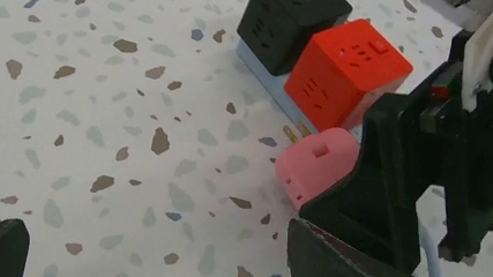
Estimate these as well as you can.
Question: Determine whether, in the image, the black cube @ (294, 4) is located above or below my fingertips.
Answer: Above.

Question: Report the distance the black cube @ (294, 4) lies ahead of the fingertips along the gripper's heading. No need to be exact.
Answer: About 23cm.

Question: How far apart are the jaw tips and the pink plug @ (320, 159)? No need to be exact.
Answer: About 19cm.

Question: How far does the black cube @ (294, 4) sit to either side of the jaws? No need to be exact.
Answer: Right: 10cm.

